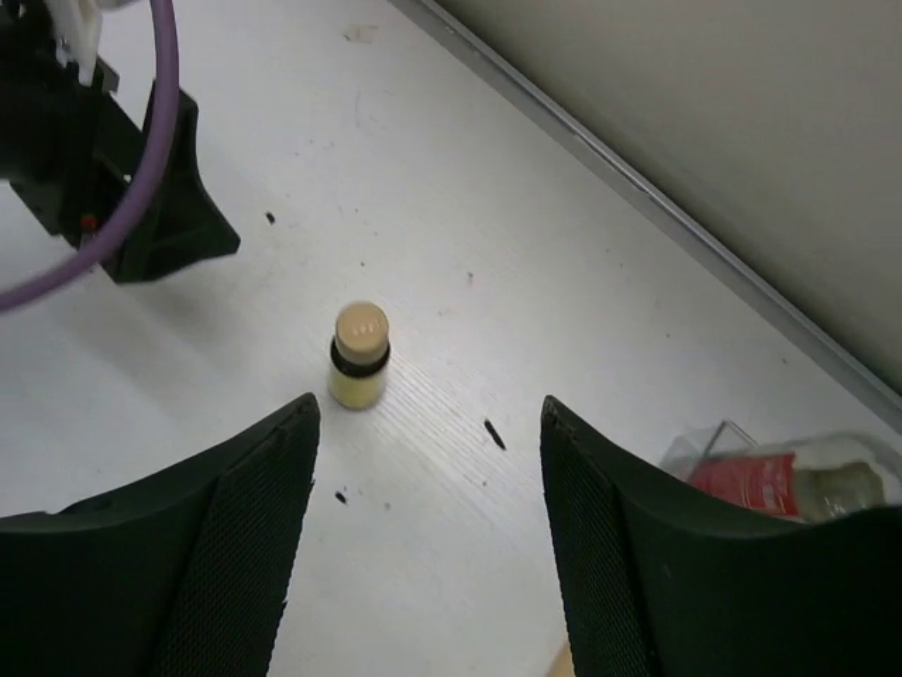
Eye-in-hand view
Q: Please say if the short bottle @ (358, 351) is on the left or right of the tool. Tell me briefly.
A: To line up with the short bottle @ (358, 351), the gripper must shift left.
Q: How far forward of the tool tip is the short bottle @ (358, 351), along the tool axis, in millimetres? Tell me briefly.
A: Looking down the gripper's axis, the fingertips are behind the short bottle @ (358, 351) by 100 mm.
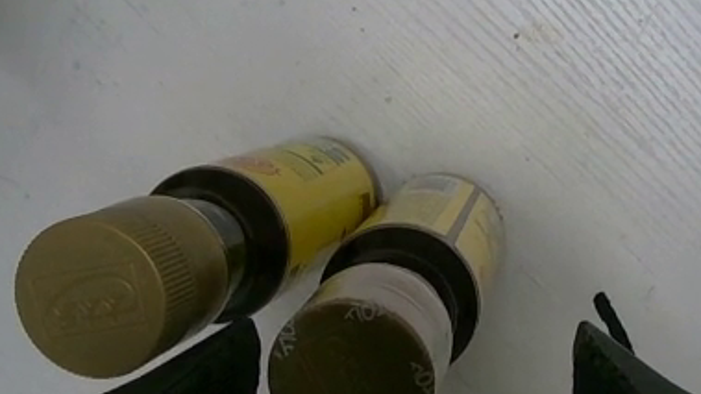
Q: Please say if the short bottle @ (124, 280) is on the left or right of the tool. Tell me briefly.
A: To line up with the short bottle @ (124, 280), the gripper must shift left.
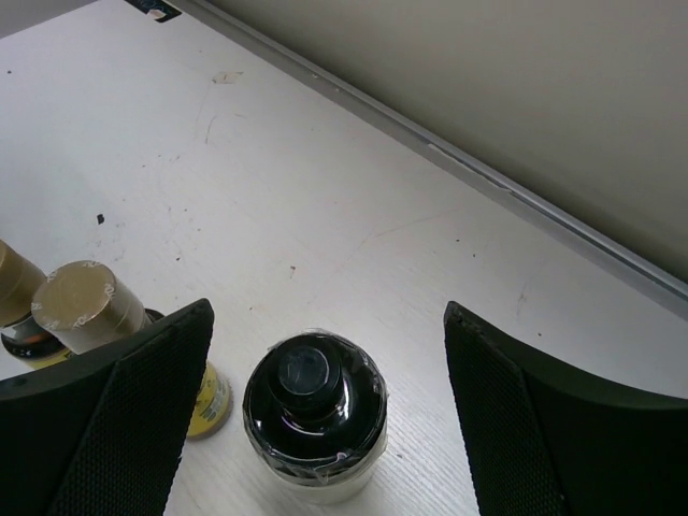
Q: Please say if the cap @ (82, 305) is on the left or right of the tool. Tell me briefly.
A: To line up with the cap @ (82, 305), the gripper must shift left.
